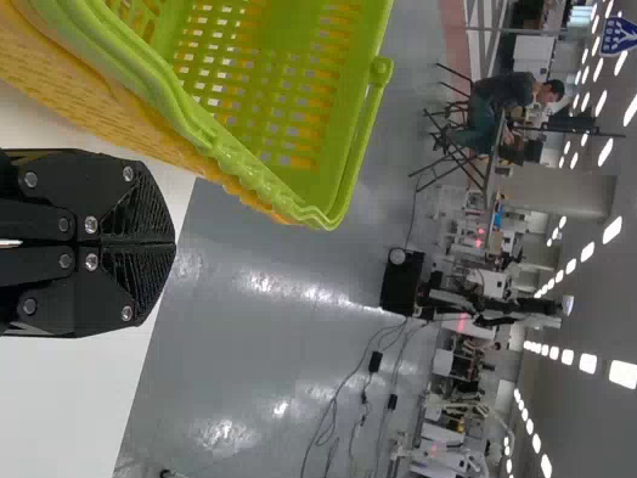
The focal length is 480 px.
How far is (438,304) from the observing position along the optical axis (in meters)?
4.419

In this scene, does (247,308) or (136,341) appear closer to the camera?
(136,341)

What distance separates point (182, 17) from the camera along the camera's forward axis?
1.367ft

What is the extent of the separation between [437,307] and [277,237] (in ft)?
9.609

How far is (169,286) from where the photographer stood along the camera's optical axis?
1.636 m

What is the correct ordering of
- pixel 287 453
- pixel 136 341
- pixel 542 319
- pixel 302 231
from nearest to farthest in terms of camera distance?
pixel 136 341 < pixel 302 231 < pixel 287 453 < pixel 542 319

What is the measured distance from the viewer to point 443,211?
21.864 ft

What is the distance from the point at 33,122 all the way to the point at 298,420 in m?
2.974

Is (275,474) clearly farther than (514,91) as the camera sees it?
No

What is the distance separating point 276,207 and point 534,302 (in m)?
4.234

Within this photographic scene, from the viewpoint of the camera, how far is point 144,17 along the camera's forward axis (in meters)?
0.385

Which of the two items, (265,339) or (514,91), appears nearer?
(265,339)

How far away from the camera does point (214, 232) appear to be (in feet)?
5.998

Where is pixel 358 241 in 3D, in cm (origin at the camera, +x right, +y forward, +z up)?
(28.8, 347.7, -1.9)

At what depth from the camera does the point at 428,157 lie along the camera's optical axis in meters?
5.121

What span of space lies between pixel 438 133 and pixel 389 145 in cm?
170.2

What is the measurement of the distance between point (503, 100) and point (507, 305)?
73.81 inches

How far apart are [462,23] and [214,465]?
5.304 m

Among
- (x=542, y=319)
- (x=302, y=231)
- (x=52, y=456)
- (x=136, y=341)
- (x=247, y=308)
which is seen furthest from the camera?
(x=542, y=319)

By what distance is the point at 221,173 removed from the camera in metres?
0.233

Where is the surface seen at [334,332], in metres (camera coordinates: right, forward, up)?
(0.118, 3.393, -0.665)

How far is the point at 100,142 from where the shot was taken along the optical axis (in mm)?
405

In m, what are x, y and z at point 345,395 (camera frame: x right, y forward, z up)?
(0.227, 3.944, -1.300)
